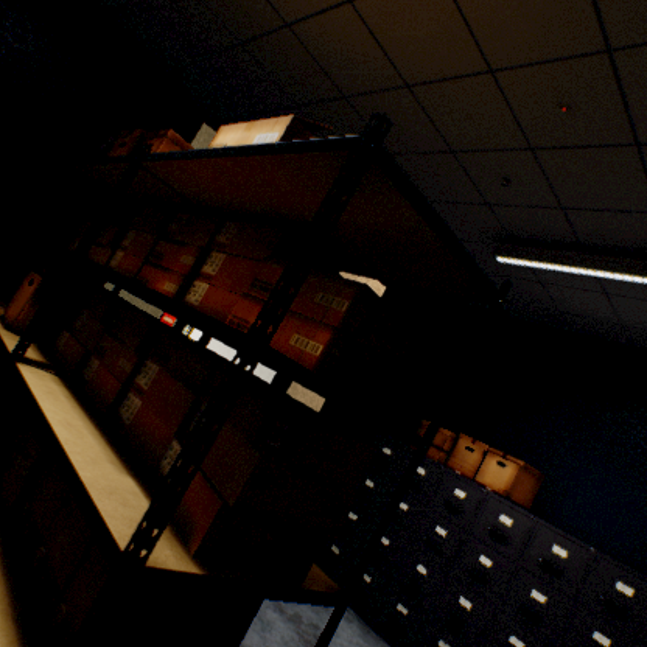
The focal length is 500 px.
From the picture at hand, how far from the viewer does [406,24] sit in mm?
2247

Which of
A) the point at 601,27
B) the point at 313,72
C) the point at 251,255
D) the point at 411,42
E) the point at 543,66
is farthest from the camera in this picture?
the point at 313,72

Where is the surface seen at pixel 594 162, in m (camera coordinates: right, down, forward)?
(1.30, -0.77, 2.41)

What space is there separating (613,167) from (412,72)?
106 cm

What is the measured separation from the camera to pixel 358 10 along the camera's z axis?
2322 millimetres

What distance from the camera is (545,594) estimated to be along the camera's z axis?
10.1 ft

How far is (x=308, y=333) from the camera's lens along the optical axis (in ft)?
3.76

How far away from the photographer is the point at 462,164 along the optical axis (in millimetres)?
2988

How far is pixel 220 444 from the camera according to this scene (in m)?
1.11

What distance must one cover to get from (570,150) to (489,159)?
480 millimetres

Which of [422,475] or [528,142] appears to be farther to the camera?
[422,475]

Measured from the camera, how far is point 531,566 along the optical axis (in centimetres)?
319

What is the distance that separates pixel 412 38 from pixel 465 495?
9.88 feet

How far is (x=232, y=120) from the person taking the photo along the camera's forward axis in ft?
13.5

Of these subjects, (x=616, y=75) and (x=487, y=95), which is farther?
(x=487, y=95)

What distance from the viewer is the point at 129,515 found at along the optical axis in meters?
0.97

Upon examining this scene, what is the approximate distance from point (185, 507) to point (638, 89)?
2.17 meters

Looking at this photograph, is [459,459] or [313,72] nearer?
[313,72]

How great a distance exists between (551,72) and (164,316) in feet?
11.7

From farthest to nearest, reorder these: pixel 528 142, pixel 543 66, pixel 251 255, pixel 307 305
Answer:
pixel 528 142 > pixel 543 66 > pixel 251 255 > pixel 307 305

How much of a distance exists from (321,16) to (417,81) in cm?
56

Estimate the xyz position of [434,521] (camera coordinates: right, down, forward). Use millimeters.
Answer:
(853, 1534, 3748)

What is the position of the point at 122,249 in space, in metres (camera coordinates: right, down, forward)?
(-0.93, -0.33, 2.32)
